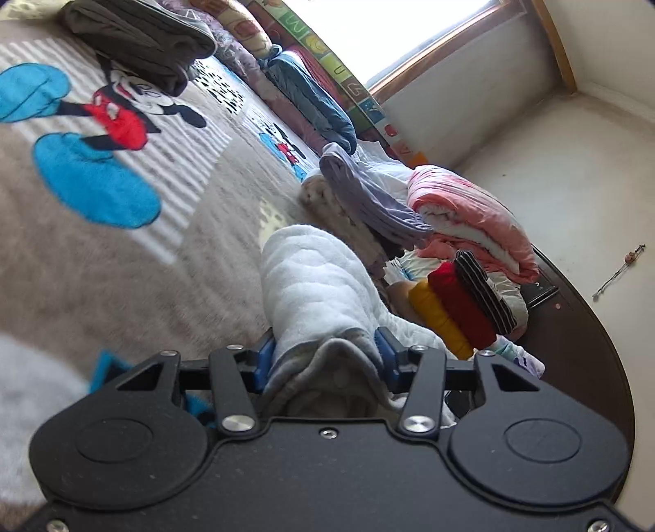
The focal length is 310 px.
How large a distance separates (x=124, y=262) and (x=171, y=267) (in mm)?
35

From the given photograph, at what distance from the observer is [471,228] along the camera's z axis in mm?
981

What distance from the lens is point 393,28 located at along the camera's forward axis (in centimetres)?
141.6

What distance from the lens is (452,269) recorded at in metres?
0.561

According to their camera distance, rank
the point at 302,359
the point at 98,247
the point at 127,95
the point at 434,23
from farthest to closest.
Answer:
the point at 434,23
the point at 127,95
the point at 98,247
the point at 302,359

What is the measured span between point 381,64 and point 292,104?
2.920ft

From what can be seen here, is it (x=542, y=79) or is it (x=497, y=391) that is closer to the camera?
(x=497, y=391)

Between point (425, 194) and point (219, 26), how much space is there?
3.409 feet

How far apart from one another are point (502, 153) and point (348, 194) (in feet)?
5.811

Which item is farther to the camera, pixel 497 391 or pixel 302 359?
pixel 302 359

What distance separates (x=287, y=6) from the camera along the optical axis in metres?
1.130

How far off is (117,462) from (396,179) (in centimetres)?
141.7

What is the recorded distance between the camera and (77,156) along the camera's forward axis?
14.8 centimetres

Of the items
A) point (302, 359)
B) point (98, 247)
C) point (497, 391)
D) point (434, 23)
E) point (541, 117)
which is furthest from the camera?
point (541, 117)

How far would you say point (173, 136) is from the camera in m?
0.286

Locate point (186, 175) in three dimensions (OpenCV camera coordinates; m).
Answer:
(-0.137, -0.085, 0.264)

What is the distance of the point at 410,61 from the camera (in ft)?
4.911

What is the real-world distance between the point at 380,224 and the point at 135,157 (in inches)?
16.78

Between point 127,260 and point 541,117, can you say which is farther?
point 541,117

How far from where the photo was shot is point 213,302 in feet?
0.638

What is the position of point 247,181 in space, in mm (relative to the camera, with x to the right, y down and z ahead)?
(-110, -110, 392)

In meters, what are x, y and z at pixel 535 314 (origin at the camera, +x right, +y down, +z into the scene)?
(0.845, 0.206, 1.033)

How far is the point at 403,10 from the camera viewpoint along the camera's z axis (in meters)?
1.338
